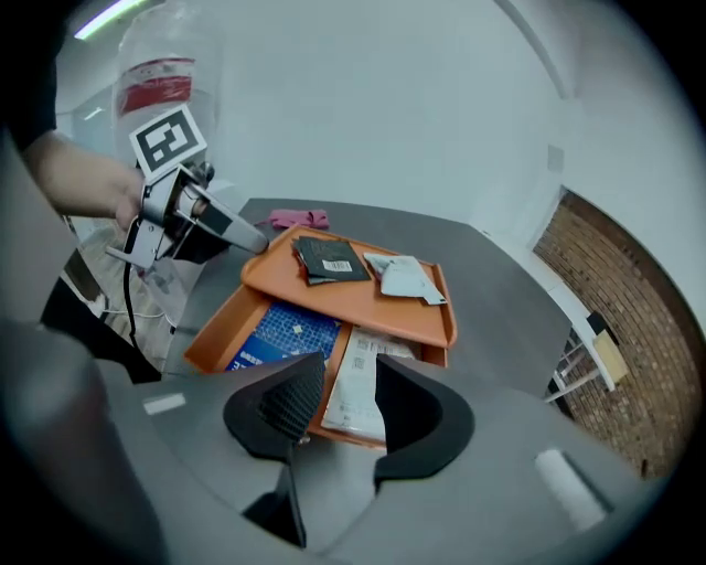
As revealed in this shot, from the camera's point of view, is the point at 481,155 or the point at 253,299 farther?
the point at 481,155

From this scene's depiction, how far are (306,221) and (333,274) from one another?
0.938ft

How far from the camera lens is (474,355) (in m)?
0.225

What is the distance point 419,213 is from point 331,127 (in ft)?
1.771

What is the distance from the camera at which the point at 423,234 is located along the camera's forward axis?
54.7 cm

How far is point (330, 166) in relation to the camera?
1.752 feet

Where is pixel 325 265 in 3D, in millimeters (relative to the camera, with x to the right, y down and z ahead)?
(-30, -13, 189)

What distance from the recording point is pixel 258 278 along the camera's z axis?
169mm

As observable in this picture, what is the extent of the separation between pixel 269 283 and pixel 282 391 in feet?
0.426

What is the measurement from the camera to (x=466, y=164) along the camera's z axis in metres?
0.616

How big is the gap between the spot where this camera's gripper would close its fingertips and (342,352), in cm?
9.0

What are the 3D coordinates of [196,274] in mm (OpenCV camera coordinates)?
(-269, -4, 228)

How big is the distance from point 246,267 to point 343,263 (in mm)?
112

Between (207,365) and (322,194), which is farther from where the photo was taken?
(322,194)

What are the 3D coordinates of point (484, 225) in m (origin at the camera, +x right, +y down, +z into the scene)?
(0.871, -0.335, 0.900)

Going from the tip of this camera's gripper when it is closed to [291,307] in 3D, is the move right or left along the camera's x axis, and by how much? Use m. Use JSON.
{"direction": "left", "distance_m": 0.072}

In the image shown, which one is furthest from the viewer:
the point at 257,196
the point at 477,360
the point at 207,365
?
the point at 257,196

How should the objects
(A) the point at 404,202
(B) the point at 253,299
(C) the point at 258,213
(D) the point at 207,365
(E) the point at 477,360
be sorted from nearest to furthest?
(D) the point at 207,365 → (B) the point at 253,299 → (E) the point at 477,360 → (C) the point at 258,213 → (A) the point at 404,202

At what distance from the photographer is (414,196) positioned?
69.0 centimetres

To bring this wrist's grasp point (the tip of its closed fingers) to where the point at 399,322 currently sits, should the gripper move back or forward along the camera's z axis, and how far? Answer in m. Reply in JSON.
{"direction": "forward", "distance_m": 0.057}

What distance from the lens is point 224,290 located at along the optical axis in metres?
0.222

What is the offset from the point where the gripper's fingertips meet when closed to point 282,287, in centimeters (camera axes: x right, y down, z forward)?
(-6.6, -4.2, 6.2)

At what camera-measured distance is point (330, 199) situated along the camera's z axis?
61.9 centimetres

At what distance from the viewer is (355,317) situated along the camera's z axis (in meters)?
0.159

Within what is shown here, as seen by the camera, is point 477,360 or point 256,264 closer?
point 256,264

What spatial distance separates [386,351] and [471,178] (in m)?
0.947

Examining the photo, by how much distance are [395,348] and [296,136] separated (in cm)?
64.7
